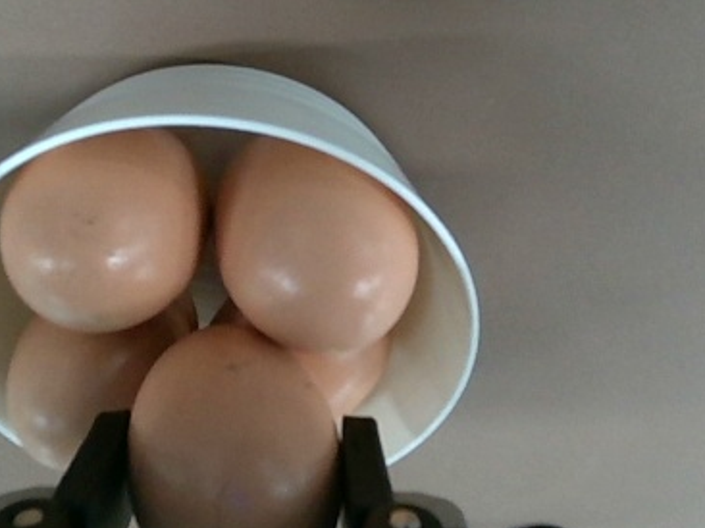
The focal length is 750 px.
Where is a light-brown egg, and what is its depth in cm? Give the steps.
Location: (316, 241)
Edge pixels: (218, 205), (407, 300)
Apparent span = sqrt((407 - 218)**2 + (300 - 205)**2) = 212 px
True span ~ 4.3 cm
Depth = focal length * true span / apparent span = 750 * 4.3 / 212 = 15.2 cm
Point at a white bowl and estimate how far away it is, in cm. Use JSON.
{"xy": [218, 105], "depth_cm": 14.4}
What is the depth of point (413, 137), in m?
0.187
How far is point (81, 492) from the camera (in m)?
0.126
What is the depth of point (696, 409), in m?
0.251
